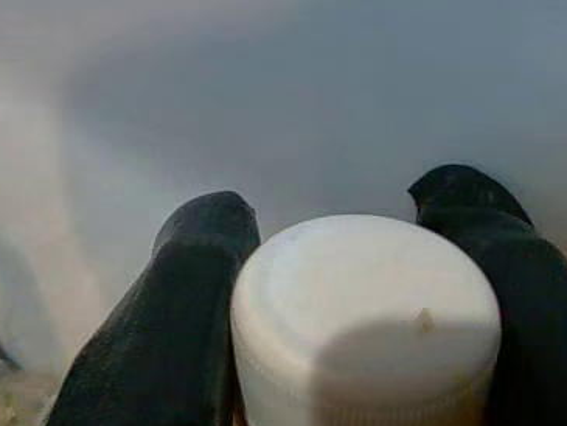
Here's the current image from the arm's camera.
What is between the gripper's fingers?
A round white cap, which looks like the top of a bottle or jar, is between the fingers.

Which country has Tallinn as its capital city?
Estonia

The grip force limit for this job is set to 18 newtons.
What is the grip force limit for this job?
18 newtons

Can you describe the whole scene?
Two dark gripper fingers sit on either side of a white, round-topped object at the bottom of the view. Behind them is a plain, blurry grey-blue surface with soft shadows, and it looks lighter towards the left.

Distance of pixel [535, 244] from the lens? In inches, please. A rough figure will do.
3in

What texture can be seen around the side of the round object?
Its side has fine vertical ridges.

